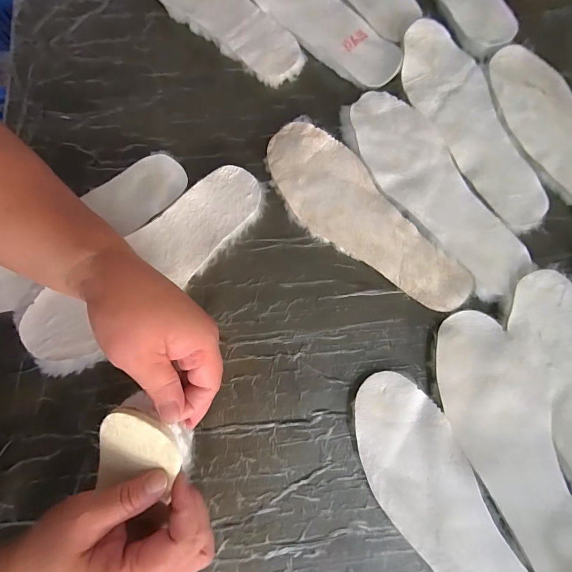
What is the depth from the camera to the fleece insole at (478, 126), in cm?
38.3
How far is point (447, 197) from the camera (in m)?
0.363
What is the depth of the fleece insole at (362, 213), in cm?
35.7
